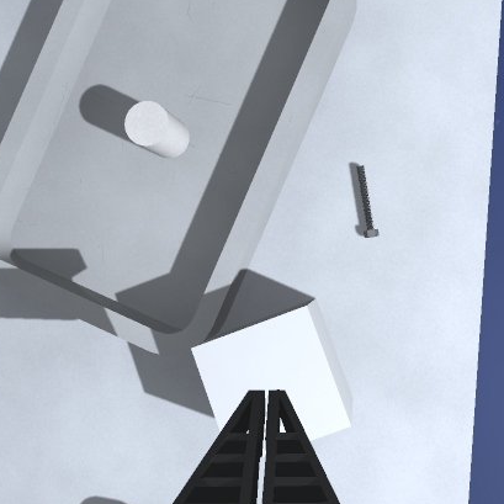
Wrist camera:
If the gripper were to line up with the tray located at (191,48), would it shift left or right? The answer is left.
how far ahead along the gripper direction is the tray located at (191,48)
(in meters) 0.127 meters ahead.
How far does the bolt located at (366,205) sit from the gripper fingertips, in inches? About 3.8 inches from the bolt located at (366,205).
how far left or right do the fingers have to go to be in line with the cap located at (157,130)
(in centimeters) Roughly 4.0 centimeters left.
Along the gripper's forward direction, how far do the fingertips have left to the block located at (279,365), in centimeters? 3.6 centimeters in the pointing direction.
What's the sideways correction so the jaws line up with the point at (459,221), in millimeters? 65 millimeters right, approximately.
